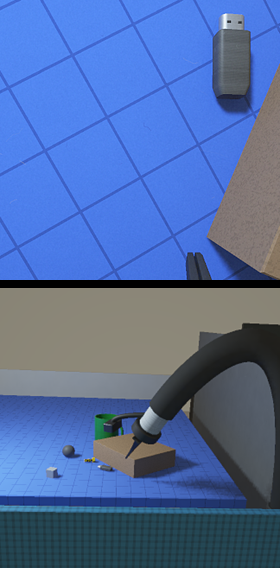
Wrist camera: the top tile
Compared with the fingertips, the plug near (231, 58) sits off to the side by 36 millimeters right.
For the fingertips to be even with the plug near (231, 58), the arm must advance 103 millimeters.
